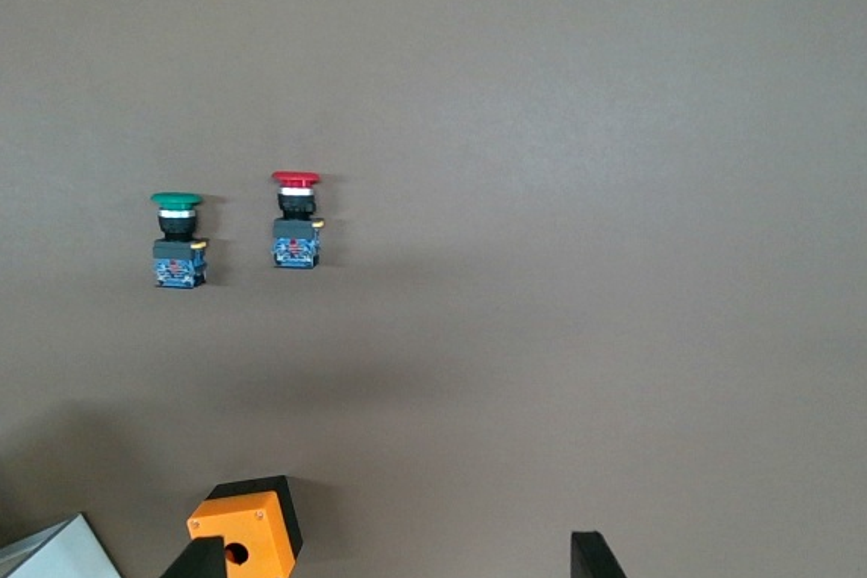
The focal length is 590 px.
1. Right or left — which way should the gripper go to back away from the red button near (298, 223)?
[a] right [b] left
a
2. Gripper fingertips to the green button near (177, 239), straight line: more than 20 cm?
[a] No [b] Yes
b
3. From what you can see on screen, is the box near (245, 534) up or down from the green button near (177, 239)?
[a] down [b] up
a
